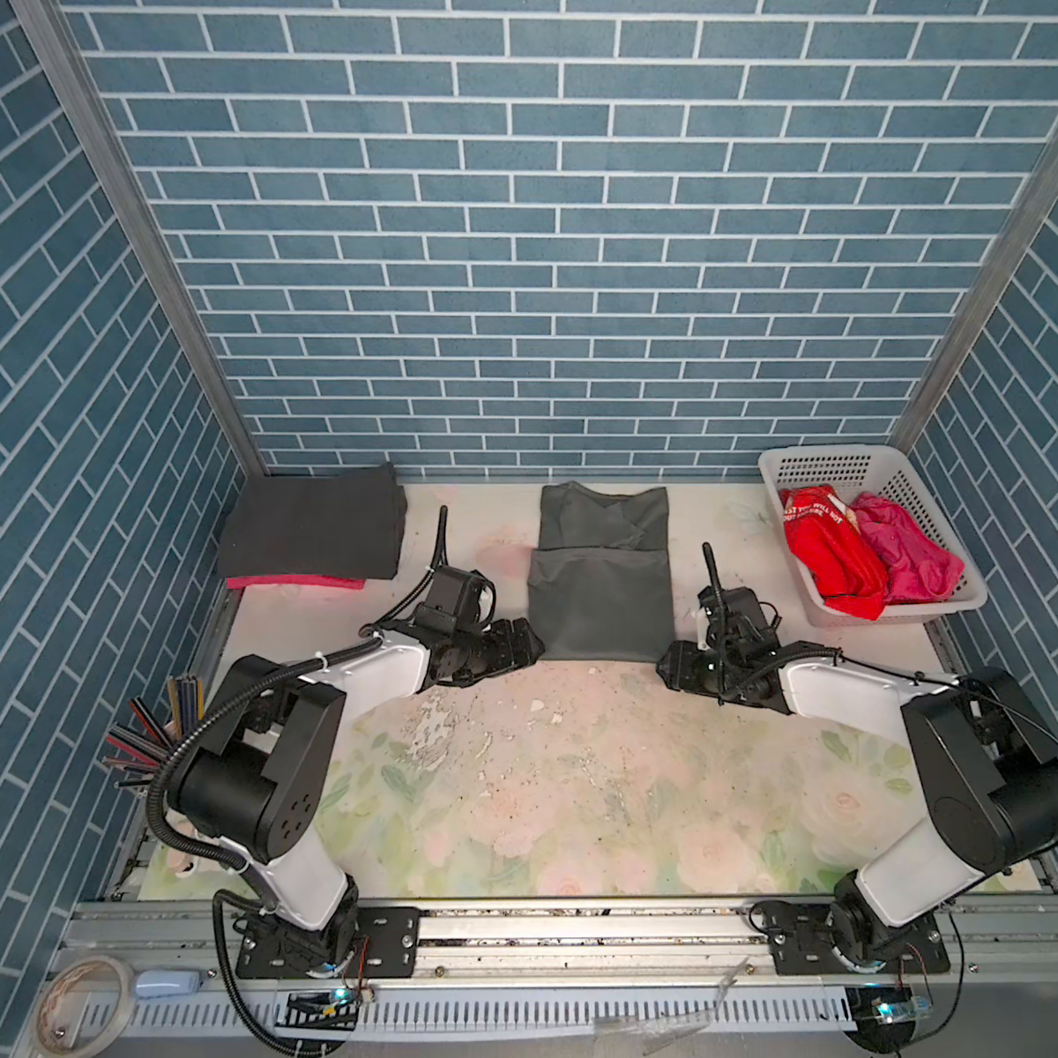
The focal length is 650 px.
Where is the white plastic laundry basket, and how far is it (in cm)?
(782, 470), 116.4 cm
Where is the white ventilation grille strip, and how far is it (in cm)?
(92, 1014), 71.3 cm
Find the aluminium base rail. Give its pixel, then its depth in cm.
(463, 944), 76.5 cm
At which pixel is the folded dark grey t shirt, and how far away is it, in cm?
(355, 512), 112.8 cm
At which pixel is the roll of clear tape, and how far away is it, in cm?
(124, 1009), 69.8 cm
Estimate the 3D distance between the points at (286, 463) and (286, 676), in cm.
82.0
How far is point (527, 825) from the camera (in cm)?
84.2
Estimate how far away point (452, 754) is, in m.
0.900
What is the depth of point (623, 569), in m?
1.092
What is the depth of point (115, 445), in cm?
85.1
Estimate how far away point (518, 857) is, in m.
0.817
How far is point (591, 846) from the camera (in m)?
0.825
